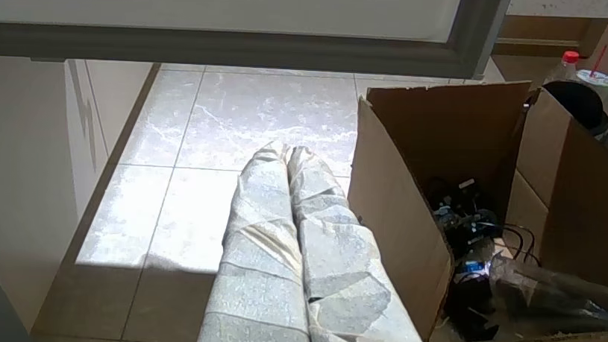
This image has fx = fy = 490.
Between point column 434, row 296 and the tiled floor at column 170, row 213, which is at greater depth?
the tiled floor at column 170, row 213
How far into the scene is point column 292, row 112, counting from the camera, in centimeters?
~162.1 cm
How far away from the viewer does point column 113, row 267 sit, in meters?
~1.104 m
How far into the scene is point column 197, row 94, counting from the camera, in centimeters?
~165.0 cm
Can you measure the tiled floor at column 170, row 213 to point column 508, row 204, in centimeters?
~83.5 cm
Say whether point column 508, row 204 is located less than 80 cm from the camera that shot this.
no
